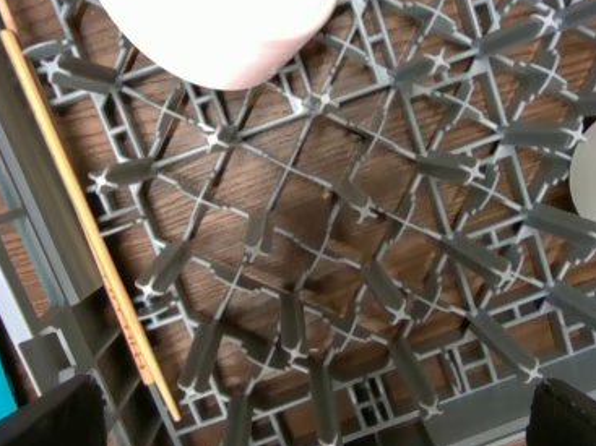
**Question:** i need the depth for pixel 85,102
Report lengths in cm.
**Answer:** 31.2 cm.

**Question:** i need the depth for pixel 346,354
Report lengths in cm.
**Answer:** 34.3 cm.

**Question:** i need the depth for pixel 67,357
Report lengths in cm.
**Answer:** 26.3 cm.

